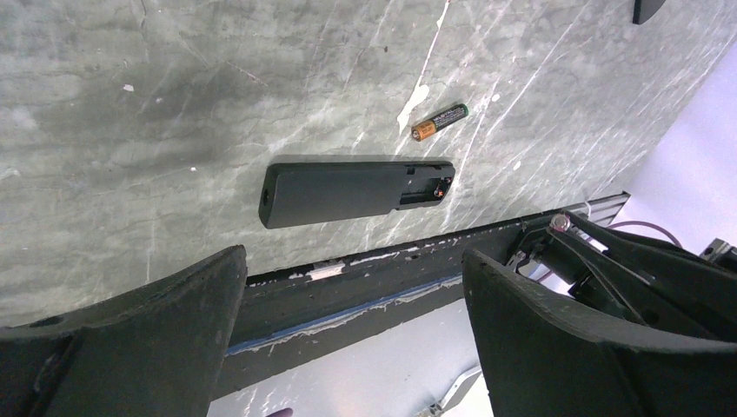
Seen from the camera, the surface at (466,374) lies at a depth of seven hundred seventy-seven millimetres.
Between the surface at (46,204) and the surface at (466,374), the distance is seven hundred ninety-one millimetres.
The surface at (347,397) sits four hundred sixty-seven millimetres from the camera.
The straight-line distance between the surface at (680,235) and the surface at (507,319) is seven hundred fifty-two millimetres.
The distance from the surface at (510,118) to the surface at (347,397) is three hundred seventy-six millimetres.
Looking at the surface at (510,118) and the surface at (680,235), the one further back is the surface at (680,235).
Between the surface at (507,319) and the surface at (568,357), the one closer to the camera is the surface at (568,357).
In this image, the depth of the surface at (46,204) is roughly one hundred forty-nine millimetres.
